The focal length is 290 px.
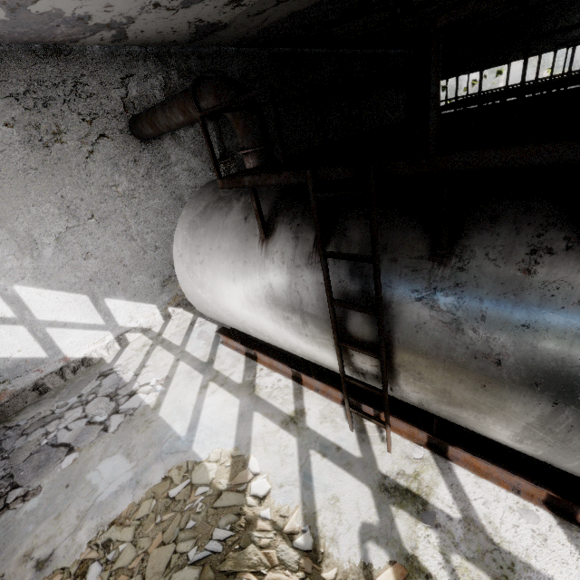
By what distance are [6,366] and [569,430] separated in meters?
9.62

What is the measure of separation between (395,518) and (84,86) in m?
10.1

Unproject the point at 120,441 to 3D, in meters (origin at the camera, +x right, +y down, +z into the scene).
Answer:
(-3.18, 2.84, 5.43)

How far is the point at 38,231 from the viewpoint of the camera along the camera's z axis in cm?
652

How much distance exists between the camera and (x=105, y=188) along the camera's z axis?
7.31 meters

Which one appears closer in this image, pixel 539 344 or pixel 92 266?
pixel 539 344

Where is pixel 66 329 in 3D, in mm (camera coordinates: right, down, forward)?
(-5579, 984, 7242)

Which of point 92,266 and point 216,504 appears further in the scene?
point 92,266

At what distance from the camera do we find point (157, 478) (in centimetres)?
464

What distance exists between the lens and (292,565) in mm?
3205

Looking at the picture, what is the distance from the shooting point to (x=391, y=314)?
3059mm

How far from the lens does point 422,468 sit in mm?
3982

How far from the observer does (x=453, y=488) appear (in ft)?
12.1

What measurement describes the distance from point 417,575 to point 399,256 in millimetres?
3399

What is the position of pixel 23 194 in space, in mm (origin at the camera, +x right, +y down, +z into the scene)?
(-5727, -2052, 6223)

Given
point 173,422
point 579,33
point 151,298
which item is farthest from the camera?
point 579,33

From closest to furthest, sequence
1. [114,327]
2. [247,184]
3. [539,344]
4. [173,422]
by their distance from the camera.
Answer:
[539,344]
[247,184]
[173,422]
[114,327]

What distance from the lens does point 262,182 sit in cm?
318

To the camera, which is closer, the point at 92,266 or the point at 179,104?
the point at 179,104

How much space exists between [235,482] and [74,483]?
2887 millimetres

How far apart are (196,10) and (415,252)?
722 cm

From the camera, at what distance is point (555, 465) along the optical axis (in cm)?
288

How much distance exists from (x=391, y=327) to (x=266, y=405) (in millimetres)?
3317
